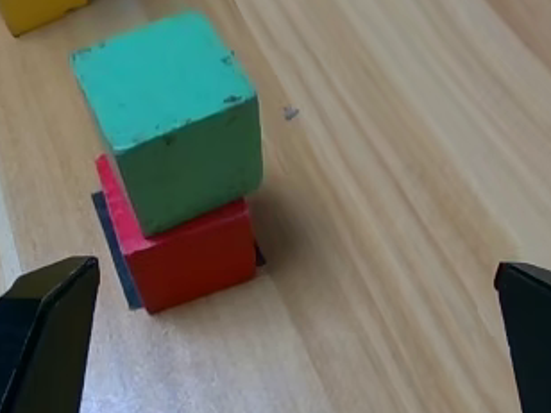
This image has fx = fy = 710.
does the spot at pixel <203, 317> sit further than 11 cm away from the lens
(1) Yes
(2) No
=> 1
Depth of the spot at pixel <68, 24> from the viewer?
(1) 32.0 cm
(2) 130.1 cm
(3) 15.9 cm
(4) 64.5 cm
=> 1
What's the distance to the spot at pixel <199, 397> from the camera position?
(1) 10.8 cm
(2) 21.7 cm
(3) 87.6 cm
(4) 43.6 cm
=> 2
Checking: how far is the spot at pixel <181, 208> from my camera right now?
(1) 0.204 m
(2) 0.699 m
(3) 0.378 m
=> 1
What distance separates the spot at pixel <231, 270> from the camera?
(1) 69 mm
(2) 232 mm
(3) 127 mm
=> 2
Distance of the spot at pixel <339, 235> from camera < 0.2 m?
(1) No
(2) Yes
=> 1
